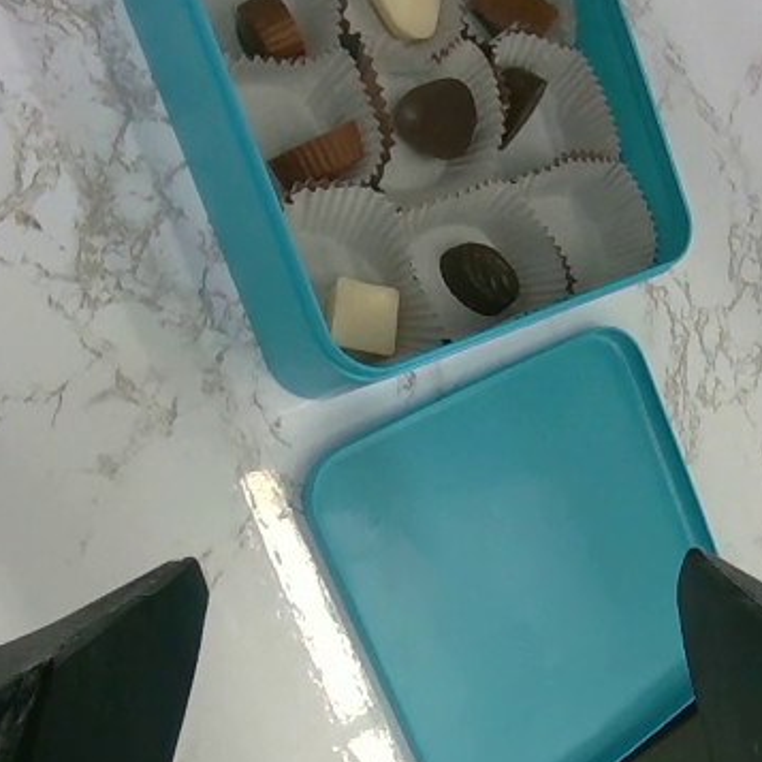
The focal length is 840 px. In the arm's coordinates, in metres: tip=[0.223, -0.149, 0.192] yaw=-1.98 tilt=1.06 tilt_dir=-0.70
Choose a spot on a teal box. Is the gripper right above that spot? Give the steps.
Teal box: at (165, 7)
Spot straight below the gripper: (213, 567)
Offset right in the picture ≈ -0.032 m
Offset up in the picture ≈ 0.186 m
Picture right, in the arm's axes = (cos(yaw), sin(yaw)) = (cos(-1.98), sin(-1.98)) = (-0.398, -0.917)
Picture up, in the arm's axes = (-sin(yaw), cos(yaw)) = (0.917, -0.398)
Move = offset right × picture right + offset up × picture up = -0.032 × (-0.398, -0.917) + 0.186 × (0.917, -0.398) = (0.183, -0.045) m
Target = tip + move = (0.223, -0.149) + (0.183, -0.045) = (0.406, -0.194) m
Length of the move = √(0.183² + (-0.045)²) = 0.188 m
Lined up (within 0.02 m)? 0.188 ≥ 0.02, so no
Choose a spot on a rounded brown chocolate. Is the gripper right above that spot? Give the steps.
Rounded brown chocolate: at (479, 274)
Spot straight below the gripper: (213, 567)
Offset right in the picture ≈ 0.106 m
Offset up in the picture ≈ 0.125 m
Picture right, in the arm's axes = (cos(yaw), sin(yaw)) = (cos(-1.98), sin(-1.98)) = (-0.398, -0.917)
Picture up, in the arm's axes = (-sin(yaw), cos(yaw)) = (0.917, -0.398)
Move = offset right × picture right + offset up × picture up = 0.106 × (-0.398, -0.917) + 0.125 × (0.917, -0.398) = (0.072, -0.147) m
Target = tip + move = (0.223, -0.149) + (0.072, -0.147) = (0.295, -0.296) m
Length of the move = √(0.072² + (-0.147)²) = 0.164 m
Lined up (within 0.02 m)? 0.164 ≥ 0.02, so no
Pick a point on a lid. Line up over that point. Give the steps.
Lid: at (506, 534)
Spot straight below the gripper: (213, 567)
Offset right in the picture ≈ 0.130 m
Offset up in the picture ≈ 0.014 m
Picture right, in the arm's axes = (cos(yaw), sin(yaw)) = (cos(-1.98), sin(-1.98)) = (-0.398, -0.917)
Picture up, in the arm's axes = (-sin(yaw), cos(yaw)) = (0.917, -0.398)
Move = offset right × picture right + offset up × picture up = 0.130 × (-0.398, -0.917) + 0.014 × (0.917, -0.398) = (-0.039, -0.125) m
Target = tip + move = (0.223, -0.149) + (-0.039, -0.125) = (0.184, -0.274) m
Length of the move = √((-0.039)² + (-0.125)²) = 0.131 m
Lined up to begin with (within 0.02 m)? 0.131 ≥ 0.02, so no
